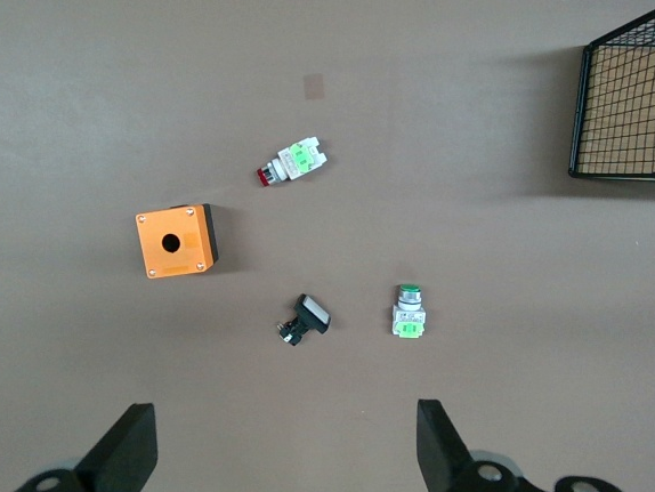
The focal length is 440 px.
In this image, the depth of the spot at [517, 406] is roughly 612 millimeters.
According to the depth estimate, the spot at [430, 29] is 529 millimeters from the camera.
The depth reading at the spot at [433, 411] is 138 millimeters.
